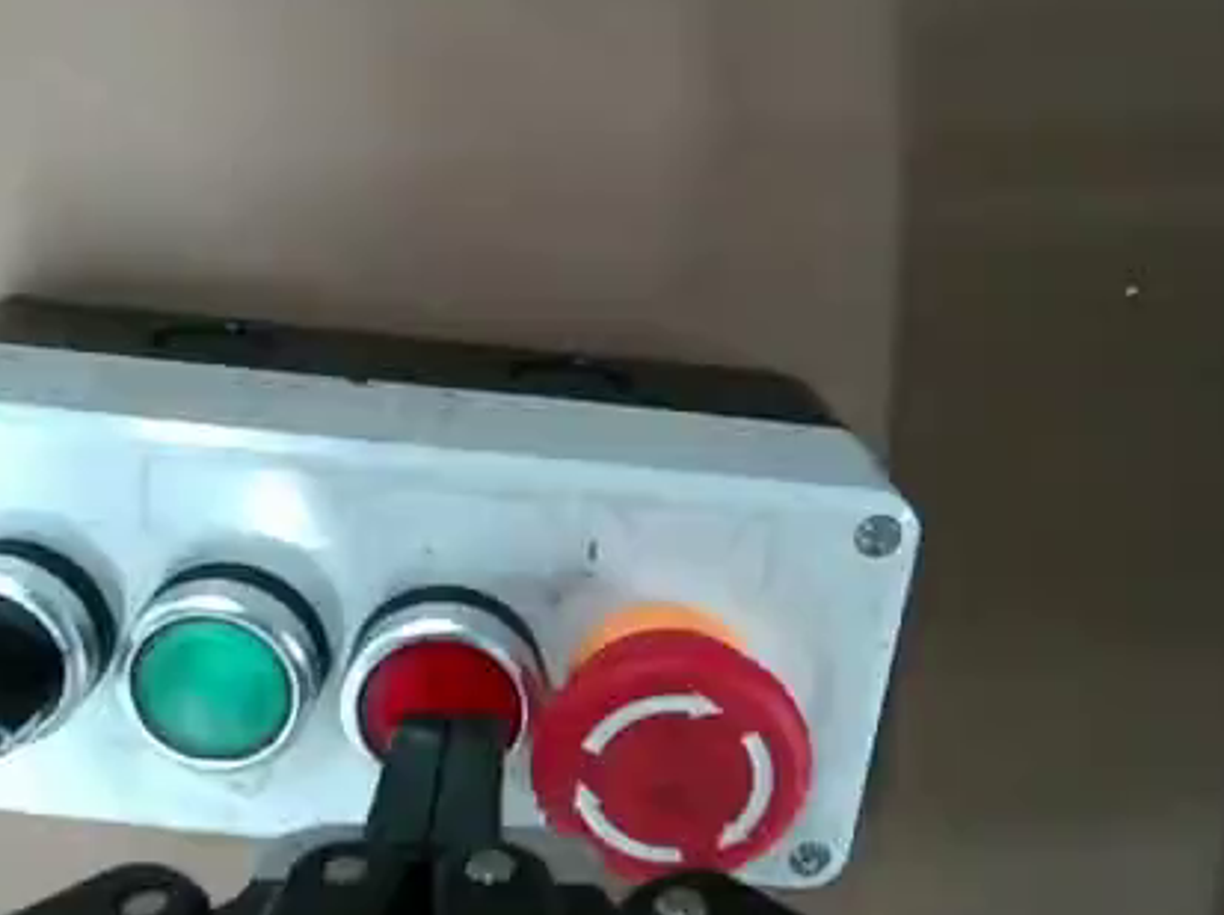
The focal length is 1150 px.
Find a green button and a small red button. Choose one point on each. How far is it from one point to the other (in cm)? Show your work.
Green button: pixel (211, 679), depth: about 16.5 cm
Small red button: pixel (443, 679), depth: about 16.4 cm
Difference in the image plane: about 3.3 cm
Depth difference = 16.5 - 16.4 = 0.1 cm
Total distance = sqrt(difference in the image plane^2 + depth difference^2) = sqrt(3.3^2 + 0.1^2) = 3.3 cm
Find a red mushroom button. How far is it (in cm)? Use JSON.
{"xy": [671, 750], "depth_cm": 15.7}
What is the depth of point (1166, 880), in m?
0.263
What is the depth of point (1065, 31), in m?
0.212
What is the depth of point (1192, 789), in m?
0.256
